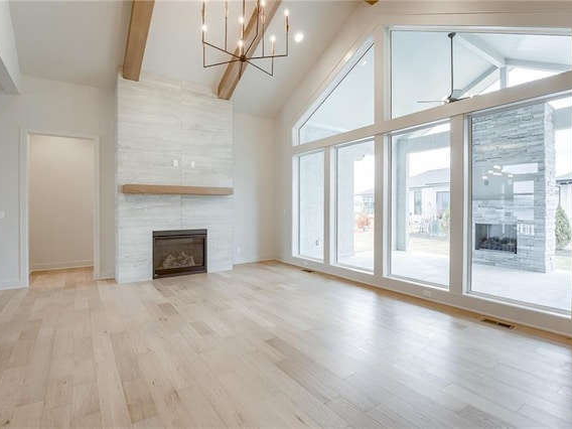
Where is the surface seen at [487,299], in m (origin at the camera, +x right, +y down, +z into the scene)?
(2.40, 1.01, 3.71)

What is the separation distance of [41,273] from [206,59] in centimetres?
520

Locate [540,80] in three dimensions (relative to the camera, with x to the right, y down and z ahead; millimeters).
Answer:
(2683, -1424, 3316)

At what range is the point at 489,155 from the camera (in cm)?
383

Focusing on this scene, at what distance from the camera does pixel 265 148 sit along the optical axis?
729 centimetres

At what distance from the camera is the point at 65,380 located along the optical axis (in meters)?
2.20

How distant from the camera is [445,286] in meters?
4.18

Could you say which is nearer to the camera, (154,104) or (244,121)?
(154,104)

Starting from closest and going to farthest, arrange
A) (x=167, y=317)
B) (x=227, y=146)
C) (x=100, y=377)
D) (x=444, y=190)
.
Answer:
(x=100, y=377) → (x=167, y=317) → (x=444, y=190) → (x=227, y=146)

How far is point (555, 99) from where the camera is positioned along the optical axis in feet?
10.9

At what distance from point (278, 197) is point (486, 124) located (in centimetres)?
434

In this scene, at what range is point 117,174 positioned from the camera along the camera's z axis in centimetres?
508

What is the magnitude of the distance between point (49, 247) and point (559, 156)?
839 cm

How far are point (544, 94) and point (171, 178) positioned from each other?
5.35 metres

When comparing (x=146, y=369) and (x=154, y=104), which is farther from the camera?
(x=154, y=104)

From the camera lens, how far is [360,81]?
17.8 feet

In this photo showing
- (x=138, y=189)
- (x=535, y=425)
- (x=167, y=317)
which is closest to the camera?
(x=535, y=425)

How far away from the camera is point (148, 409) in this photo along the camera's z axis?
1904mm

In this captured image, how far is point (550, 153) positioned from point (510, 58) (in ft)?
4.01

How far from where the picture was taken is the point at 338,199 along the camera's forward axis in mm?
6020

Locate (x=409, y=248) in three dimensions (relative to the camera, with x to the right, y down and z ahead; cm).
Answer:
(188, 52, 474)

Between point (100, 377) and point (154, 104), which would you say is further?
point (154, 104)

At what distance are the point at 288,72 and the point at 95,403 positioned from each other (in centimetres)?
596
